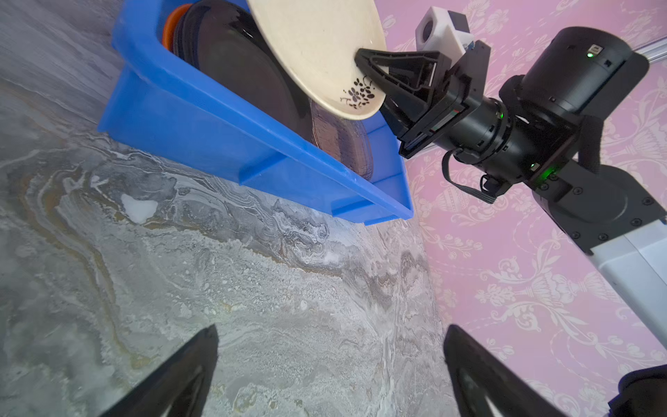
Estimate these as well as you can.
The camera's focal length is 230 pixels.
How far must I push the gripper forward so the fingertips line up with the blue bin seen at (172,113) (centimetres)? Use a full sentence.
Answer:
In the gripper's forward direction, the gap from the tips to the blue bin seen at (172,113) measures 8.2 centimetres.
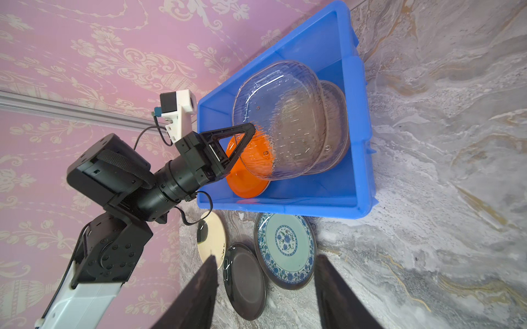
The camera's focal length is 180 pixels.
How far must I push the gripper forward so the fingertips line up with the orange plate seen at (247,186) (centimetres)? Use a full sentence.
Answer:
In the gripper's forward direction, the gap from the tips to the orange plate seen at (247,186) measures 28.8 centimetres.
